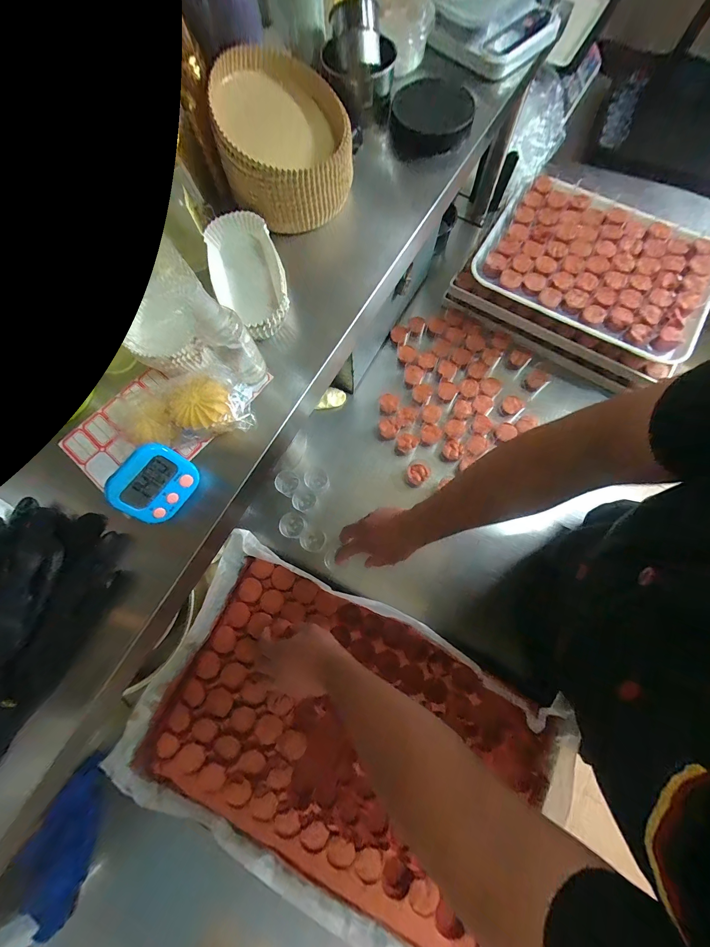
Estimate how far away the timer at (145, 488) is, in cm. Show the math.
Edge pixels: (178, 453), (125, 515)
Physical size ≈ 7.6 cm
Apparent size = √((178 - 125)² + (515 - 453)²) = 82 px
Focal length ≈ 330 px
Depth = focal length × physical size / apparent size = 330 × 7.6 / 82 = 30.6 cm
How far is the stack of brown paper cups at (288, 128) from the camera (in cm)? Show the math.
Edge pixels: (275, 48), (275, 233)
Physical size ≈ 21.6 cm
Apparent size = 233 - 48 = 185 px
Depth = focal length × physical size / apparent size = 330 × 21.6 / 185 = 38.5 cm
